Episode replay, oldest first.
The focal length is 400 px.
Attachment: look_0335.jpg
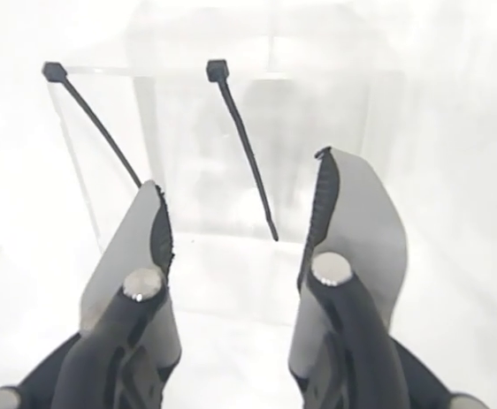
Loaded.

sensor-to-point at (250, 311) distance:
0.212 m
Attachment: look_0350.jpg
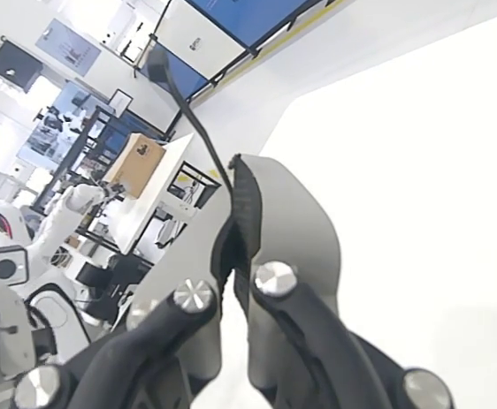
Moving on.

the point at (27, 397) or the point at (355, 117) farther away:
The point at (355, 117)
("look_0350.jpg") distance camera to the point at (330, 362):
0.072 m
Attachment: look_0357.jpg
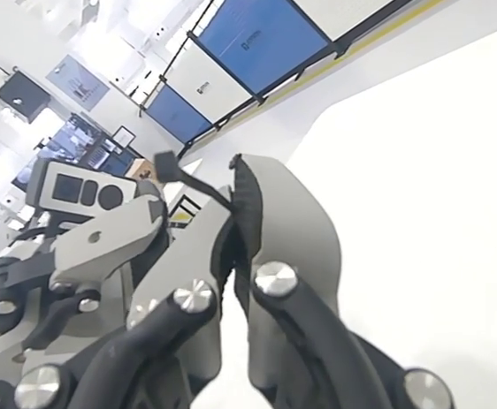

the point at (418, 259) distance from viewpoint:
0.326 m
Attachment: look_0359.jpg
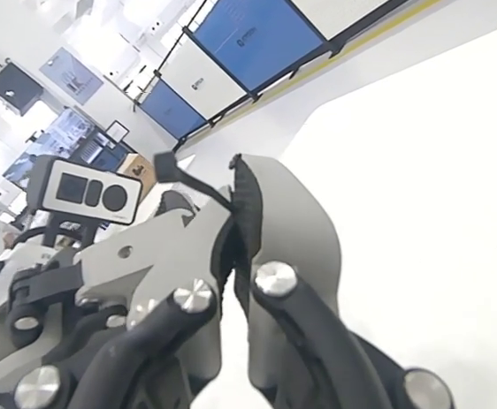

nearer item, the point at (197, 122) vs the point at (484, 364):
The point at (484, 364)
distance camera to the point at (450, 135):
0.382 m
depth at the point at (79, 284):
0.159 m
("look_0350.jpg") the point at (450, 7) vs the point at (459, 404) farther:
The point at (450, 7)
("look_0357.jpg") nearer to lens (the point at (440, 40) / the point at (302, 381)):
The point at (302, 381)
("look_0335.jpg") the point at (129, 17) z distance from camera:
0.129 m
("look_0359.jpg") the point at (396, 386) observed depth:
0.073 m
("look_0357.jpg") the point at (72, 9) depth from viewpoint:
5.603 m
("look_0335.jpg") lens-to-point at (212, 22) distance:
0.124 m
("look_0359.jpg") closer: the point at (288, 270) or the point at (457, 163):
The point at (288, 270)
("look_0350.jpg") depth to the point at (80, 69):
4.321 m
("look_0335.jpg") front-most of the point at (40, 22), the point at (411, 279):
The point at (40, 22)
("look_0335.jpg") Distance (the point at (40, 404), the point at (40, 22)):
0.123 m
